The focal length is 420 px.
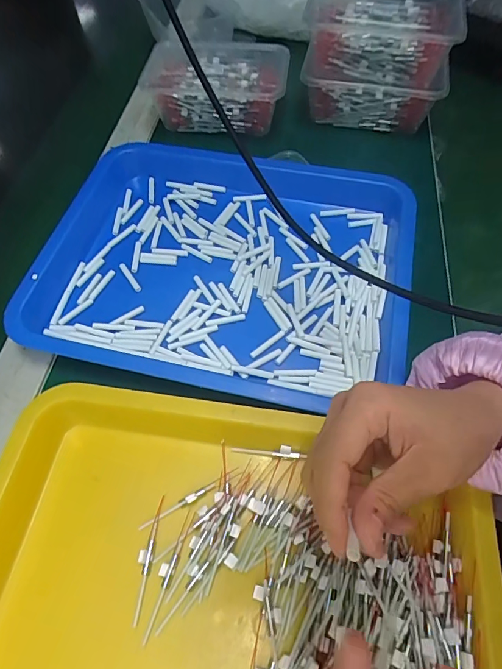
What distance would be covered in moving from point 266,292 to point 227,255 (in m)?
0.061

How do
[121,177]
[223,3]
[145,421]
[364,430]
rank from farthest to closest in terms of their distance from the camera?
1. [223,3]
2. [121,177]
3. [145,421]
4. [364,430]

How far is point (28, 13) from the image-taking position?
3.155 feet

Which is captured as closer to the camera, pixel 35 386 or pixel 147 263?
pixel 35 386

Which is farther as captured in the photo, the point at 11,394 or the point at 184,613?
the point at 11,394

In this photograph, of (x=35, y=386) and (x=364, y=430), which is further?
(x=35, y=386)

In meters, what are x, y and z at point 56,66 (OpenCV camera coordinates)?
(-0.484, -0.667, 1.048)

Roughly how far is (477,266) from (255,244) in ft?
3.786

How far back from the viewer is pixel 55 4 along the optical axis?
94.2cm

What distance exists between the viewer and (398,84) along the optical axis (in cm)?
47.8

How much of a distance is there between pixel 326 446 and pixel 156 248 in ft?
0.973

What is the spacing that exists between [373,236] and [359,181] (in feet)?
0.192

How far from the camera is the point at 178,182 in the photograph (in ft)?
1.538

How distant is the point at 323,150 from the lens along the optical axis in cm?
57.5

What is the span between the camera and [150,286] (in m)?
0.403

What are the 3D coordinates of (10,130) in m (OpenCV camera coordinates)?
(-0.646, -0.548, 1.133)

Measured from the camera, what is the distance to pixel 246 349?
0.366m

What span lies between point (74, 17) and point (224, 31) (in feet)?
2.060

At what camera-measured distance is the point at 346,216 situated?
44.3 cm

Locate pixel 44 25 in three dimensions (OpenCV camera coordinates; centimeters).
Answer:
(-47.8, -71.6, 97.7)

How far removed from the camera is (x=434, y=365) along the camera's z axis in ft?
0.938

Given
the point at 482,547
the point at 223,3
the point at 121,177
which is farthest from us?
the point at 223,3

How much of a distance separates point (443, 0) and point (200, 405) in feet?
1.696
